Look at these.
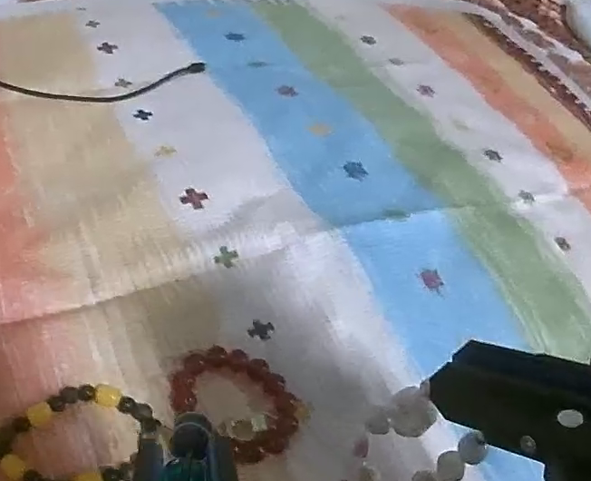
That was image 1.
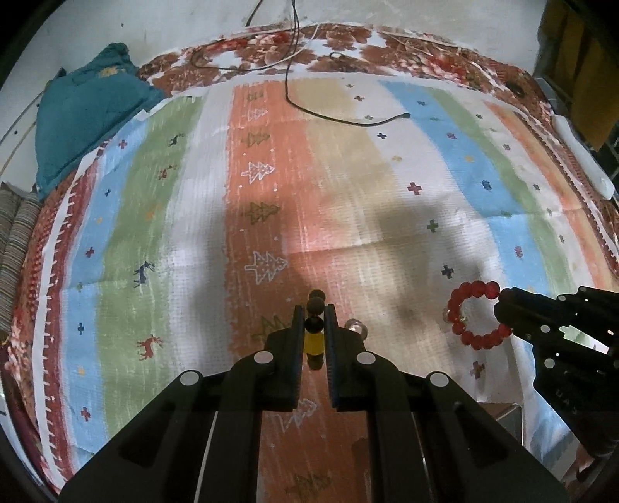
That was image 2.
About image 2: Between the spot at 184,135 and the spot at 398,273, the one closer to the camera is the spot at 398,273.
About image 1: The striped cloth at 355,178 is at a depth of 46 cm.
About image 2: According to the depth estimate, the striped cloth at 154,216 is 25 cm from the camera.
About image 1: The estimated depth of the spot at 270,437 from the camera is 29 cm.
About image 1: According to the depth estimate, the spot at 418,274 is 40 cm from the camera.
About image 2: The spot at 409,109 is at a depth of 37 cm.
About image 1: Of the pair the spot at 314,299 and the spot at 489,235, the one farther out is the spot at 489,235.
